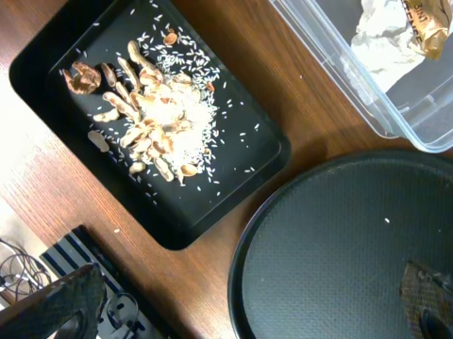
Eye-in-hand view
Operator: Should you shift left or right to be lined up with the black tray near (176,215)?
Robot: The answer is left.
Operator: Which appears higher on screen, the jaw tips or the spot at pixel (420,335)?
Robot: The jaw tips are higher in the 2D image.
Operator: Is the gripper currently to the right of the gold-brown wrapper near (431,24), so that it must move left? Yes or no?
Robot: No
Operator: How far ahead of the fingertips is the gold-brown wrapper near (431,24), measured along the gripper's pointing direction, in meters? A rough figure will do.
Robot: Close to 0.24 m.
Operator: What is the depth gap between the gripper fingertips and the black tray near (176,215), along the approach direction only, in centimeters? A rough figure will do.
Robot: Close to 25 cm.
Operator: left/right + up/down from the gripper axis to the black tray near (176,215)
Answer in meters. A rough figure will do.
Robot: Move 0.10 m left and 0.15 m down.
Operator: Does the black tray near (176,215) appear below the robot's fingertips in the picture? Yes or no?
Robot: No.
